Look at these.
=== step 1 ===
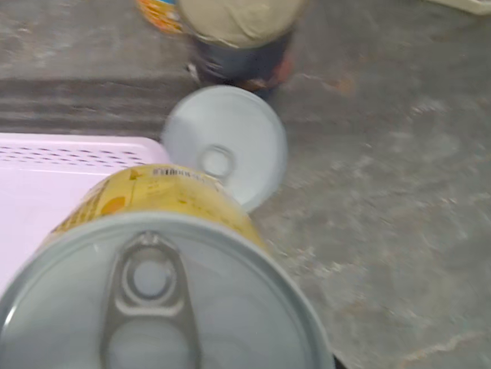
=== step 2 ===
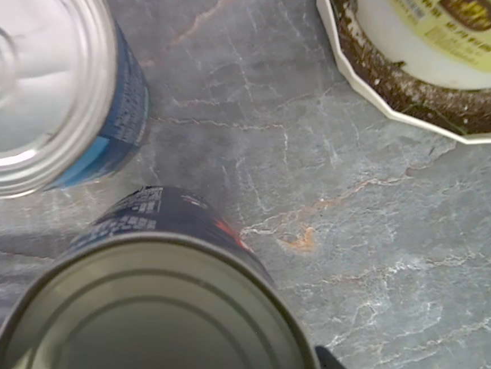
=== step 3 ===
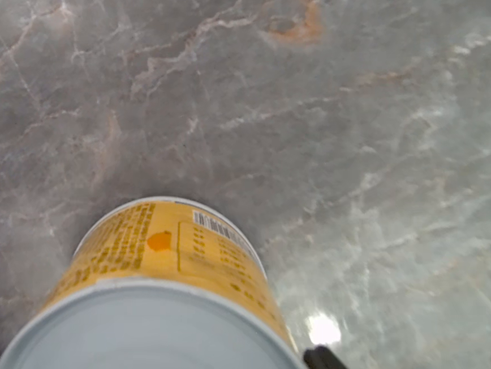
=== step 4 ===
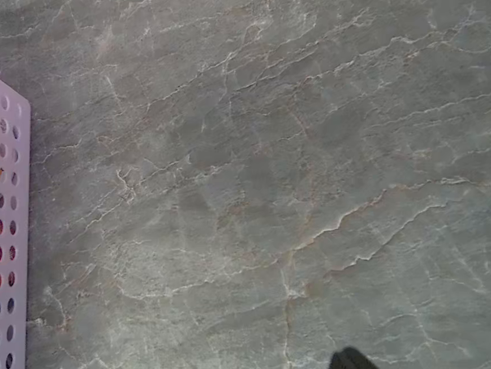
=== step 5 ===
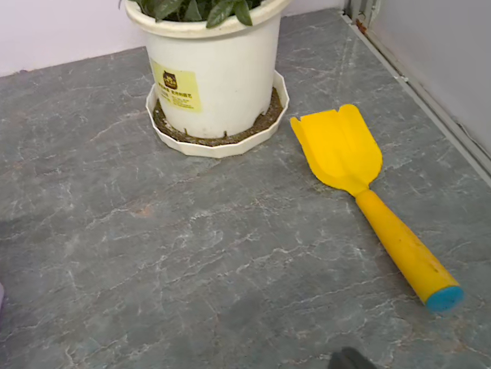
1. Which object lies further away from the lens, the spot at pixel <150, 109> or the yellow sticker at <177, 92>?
the spot at pixel <150, 109>
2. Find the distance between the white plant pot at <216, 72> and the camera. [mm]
363 mm
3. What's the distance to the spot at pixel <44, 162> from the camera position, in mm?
412 mm
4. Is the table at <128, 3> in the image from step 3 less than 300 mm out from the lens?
yes
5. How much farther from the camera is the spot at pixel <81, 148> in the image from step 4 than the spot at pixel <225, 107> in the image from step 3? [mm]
114 mm
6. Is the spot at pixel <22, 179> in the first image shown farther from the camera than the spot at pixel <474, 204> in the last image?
no
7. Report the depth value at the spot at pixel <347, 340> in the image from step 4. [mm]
239 mm
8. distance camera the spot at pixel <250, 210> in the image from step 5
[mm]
380 mm
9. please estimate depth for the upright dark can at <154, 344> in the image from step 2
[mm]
74 mm
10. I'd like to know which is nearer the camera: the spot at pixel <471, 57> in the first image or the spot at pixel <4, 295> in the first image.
the spot at pixel <4, 295> in the first image
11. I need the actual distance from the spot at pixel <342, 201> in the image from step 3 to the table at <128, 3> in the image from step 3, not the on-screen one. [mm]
98 mm
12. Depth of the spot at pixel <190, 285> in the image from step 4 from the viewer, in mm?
239 mm
